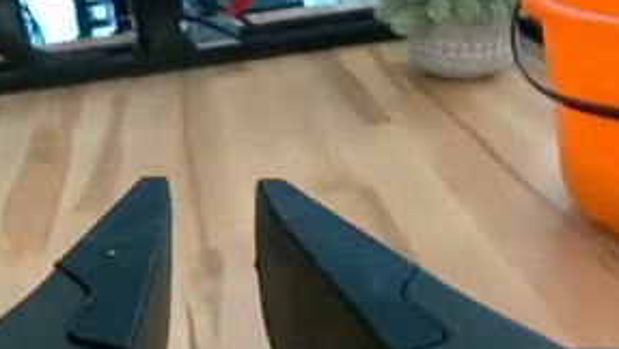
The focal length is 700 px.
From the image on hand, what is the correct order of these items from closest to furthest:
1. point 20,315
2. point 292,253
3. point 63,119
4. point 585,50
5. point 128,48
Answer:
point 20,315
point 292,253
point 585,50
point 63,119
point 128,48

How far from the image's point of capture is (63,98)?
69.2 centimetres

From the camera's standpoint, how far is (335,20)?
0.81m

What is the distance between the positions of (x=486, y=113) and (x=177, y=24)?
0.32 metres

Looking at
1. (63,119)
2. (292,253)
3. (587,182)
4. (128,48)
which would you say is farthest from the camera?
(128,48)

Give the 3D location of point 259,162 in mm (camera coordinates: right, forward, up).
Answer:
(-39, 538, 9)

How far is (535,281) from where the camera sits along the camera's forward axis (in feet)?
1.32

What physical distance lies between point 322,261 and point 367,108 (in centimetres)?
54.2

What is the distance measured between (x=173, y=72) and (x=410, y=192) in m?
0.34

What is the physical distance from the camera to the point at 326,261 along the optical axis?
82mm

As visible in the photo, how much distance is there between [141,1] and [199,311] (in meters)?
0.42

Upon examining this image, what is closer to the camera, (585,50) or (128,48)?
(585,50)

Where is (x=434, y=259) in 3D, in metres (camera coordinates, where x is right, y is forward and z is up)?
(0.067, 0.422, -0.046)

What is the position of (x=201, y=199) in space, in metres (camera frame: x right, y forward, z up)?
(-0.076, 0.491, -0.017)

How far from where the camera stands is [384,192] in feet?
1.61

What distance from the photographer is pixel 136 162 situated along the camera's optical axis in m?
0.55

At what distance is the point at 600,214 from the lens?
427 mm

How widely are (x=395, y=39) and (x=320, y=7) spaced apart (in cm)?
12.0

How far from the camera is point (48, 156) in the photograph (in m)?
0.57

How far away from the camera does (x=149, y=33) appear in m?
0.72

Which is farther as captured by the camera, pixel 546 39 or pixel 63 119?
pixel 63 119

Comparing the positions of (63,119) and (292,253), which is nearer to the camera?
(292,253)

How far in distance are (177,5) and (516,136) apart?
35.7 centimetres
